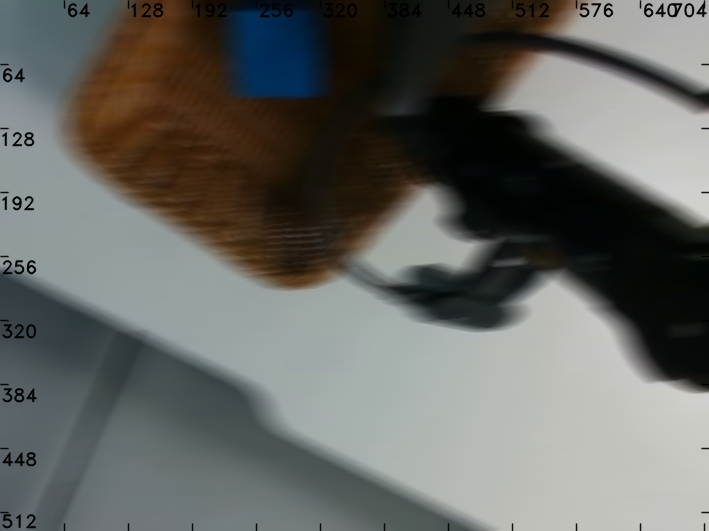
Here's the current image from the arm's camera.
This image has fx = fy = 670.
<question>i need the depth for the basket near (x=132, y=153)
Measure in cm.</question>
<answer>around 41.3 centimetres</answer>
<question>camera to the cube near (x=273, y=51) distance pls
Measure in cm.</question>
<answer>around 36.6 centimetres</answer>
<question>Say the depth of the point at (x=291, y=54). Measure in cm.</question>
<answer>around 36.7 centimetres</answer>
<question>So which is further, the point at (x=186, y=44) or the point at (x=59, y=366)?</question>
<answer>the point at (x=59, y=366)</answer>
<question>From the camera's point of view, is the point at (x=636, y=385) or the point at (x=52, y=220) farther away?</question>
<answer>the point at (x=636, y=385)</answer>
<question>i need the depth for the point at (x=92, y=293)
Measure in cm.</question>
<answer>around 52.1 centimetres</answer>
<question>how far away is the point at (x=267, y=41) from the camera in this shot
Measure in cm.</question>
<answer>around 36.3 centimetres</answer>
